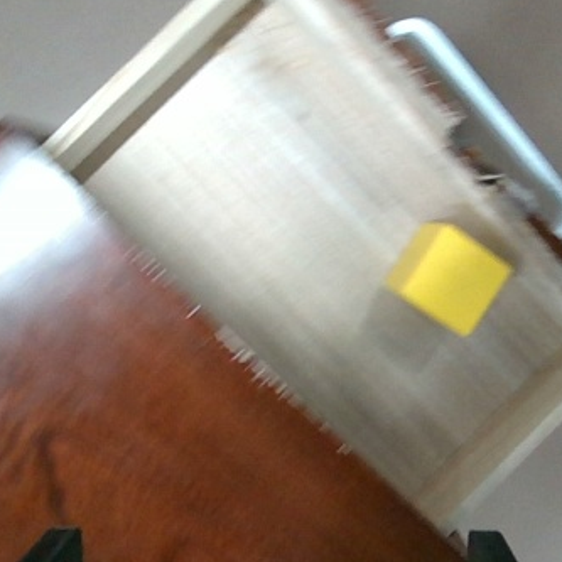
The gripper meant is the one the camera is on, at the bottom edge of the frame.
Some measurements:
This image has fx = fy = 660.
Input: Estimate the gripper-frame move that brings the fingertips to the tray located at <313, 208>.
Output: Right by 0.007 meters / up by 0.097 meters / forward by 0.258 meters.
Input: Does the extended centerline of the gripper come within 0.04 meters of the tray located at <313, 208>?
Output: No.
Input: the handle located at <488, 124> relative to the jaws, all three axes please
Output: Right by 0.114 meters / up by 0.148 meters / forward by 0.247 meters.
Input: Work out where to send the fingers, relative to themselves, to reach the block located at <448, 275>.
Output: Right by 0.087 meters / up by 0.056 meters / forward by 0.227 meters.
